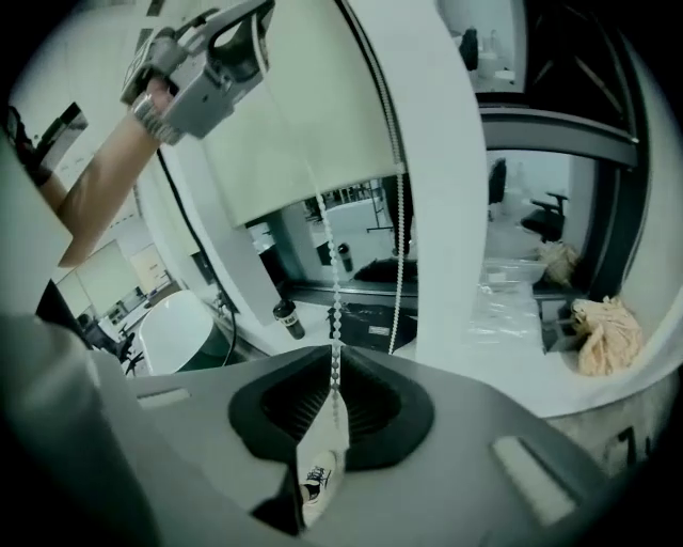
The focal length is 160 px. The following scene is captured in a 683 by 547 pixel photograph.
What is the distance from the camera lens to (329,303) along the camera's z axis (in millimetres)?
789

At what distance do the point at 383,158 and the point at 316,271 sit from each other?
2.978 ft

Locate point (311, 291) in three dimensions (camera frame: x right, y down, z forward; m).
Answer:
(-0.182, 0.134, 0.940)

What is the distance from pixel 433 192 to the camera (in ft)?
0.496

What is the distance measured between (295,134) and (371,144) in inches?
8.03

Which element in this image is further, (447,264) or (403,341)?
(403,341)

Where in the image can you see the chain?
(338, 319)

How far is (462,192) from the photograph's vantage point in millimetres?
136

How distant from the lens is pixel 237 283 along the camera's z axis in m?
0.662

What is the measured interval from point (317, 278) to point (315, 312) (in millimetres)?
356

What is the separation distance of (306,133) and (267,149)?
0.473ft

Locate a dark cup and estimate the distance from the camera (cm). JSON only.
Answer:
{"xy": [283, 317], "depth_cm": 58.1}

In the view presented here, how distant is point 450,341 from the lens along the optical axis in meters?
0.242

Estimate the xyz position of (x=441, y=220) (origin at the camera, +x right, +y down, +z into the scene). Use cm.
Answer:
(11.4, -5.5, 16.2)

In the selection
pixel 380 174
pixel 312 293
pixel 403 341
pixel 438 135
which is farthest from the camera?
pixel 312 293

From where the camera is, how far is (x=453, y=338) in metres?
0.236

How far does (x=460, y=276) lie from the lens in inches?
7.16

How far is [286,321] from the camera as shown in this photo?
0.590 metres

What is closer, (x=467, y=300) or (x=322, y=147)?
(x=467, y=300)
